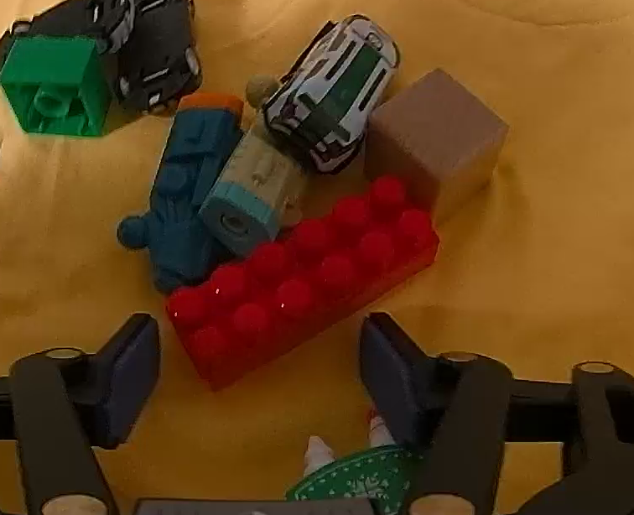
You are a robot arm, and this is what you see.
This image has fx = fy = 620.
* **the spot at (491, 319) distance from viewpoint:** 6.7 inches
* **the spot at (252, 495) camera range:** 6.1 inches
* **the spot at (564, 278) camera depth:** 6.8 inches
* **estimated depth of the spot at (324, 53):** 7.2 inches
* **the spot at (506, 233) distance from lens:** 7.1 inches
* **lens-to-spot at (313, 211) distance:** 7.4 inches
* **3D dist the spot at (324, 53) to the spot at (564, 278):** 3.9 inches
